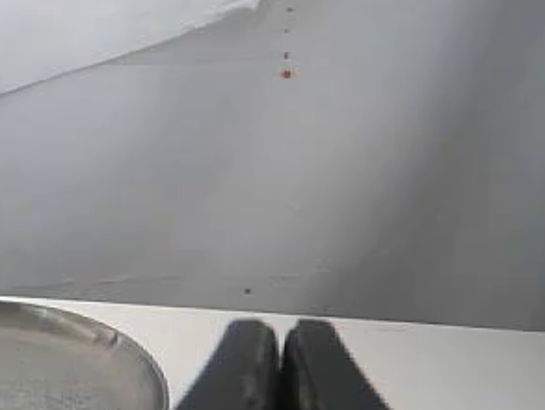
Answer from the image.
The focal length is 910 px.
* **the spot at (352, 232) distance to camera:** 1016 mm.
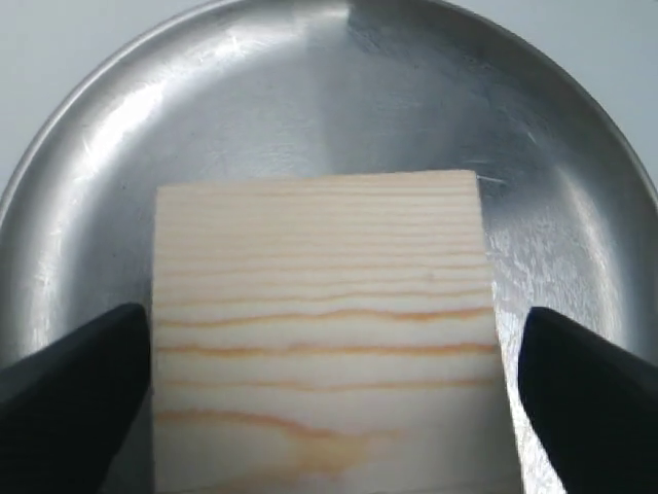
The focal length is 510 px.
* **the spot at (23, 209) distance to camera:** 189 mm.
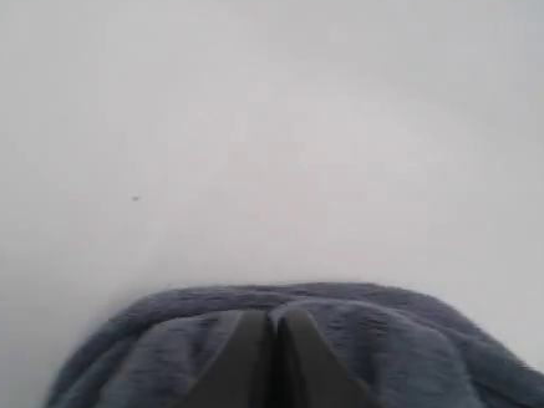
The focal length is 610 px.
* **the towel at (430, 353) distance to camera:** 166 mm.
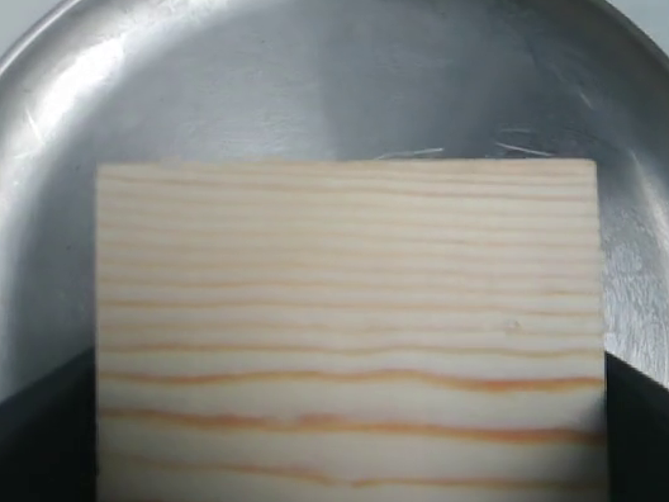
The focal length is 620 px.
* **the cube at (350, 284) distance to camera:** 85 mm.
